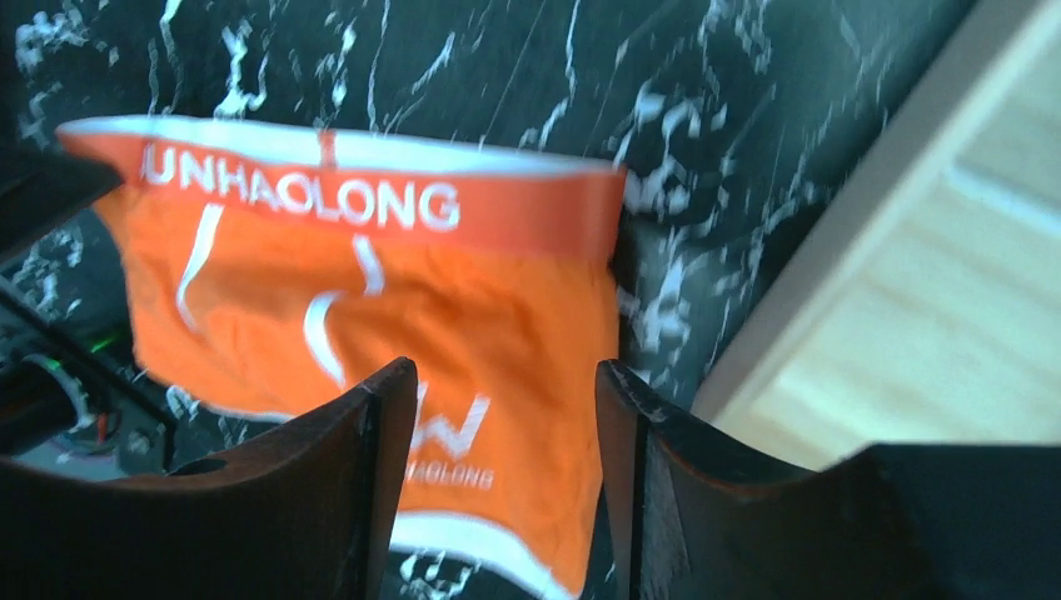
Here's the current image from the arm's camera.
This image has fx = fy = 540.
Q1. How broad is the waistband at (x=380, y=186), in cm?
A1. The waistband at (x=380, y=186): about 4.2 cm.

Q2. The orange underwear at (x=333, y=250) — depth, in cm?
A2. The depth is 25.0 cm.

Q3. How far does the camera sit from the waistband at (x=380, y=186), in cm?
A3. Around 23.0 cm.

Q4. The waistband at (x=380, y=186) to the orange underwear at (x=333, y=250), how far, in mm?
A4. Looks like 42 mm.

